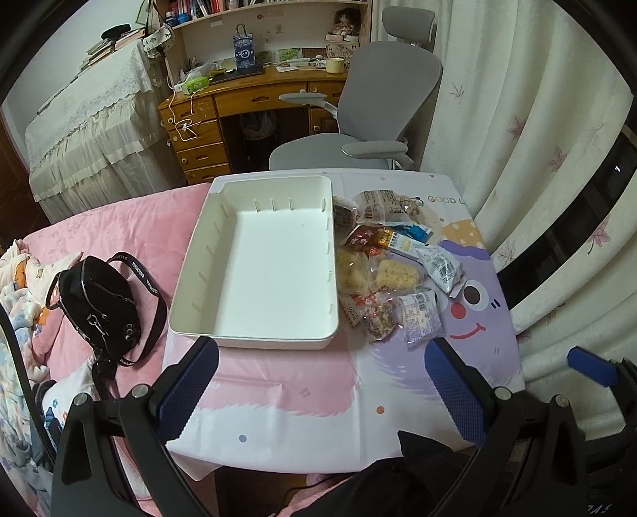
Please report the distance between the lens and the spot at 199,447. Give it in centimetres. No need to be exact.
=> 27 centimetres
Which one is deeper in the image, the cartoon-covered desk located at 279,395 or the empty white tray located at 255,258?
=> the empty white tray
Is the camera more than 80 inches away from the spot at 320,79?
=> no
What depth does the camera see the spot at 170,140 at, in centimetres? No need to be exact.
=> 115 centimetres
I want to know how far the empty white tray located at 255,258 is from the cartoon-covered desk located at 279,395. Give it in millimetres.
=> 254 millimetres
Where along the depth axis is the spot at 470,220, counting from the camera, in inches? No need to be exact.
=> 21 inches
